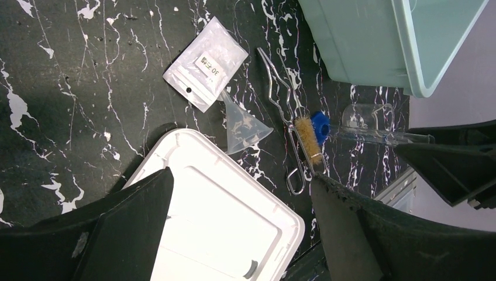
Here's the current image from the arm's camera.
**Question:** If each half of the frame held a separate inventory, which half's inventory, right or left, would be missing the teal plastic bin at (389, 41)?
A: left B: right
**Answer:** A

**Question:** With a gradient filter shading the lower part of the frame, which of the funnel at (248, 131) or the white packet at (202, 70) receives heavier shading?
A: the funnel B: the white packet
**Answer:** A

